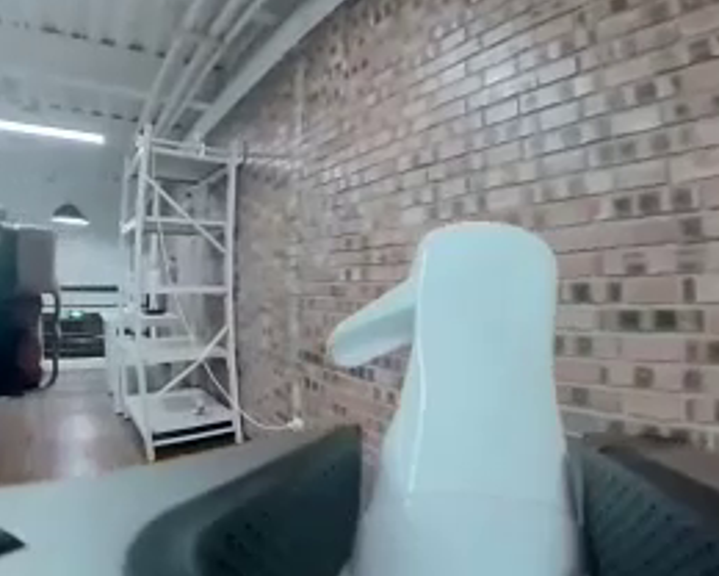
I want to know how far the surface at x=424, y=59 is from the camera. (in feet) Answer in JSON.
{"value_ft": 4.1}
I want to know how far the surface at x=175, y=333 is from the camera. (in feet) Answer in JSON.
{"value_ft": 12.8}
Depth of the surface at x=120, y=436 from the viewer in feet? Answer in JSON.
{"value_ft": 9.7}
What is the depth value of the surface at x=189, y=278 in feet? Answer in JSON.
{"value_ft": 11.9}
